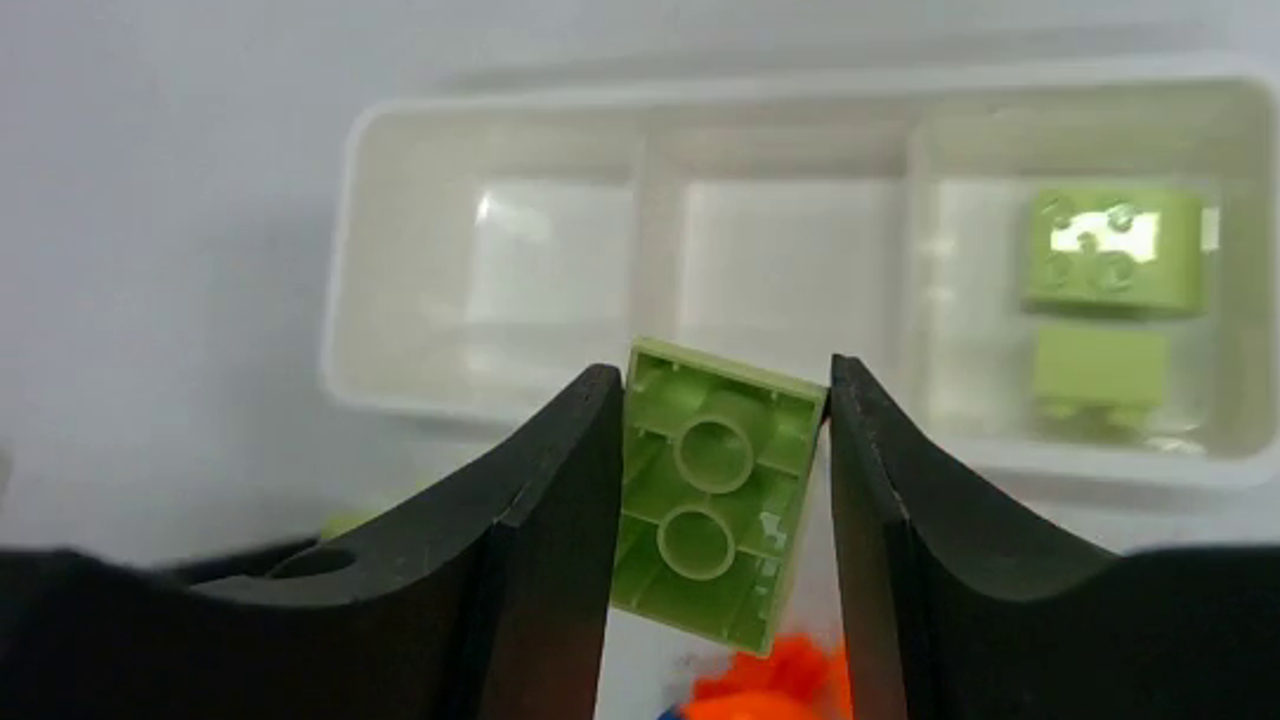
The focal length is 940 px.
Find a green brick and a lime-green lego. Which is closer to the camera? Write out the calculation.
Green brick: at (1104, 371), depth ≈ 23.7 cm
Lime-green lego: at (721, 433), depth ≈ 14.6 cm
Depths: 14.6 < 23.7
Closer: lime-green lego
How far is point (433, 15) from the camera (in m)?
0.38
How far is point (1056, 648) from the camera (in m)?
0.04
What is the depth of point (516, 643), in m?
0.08
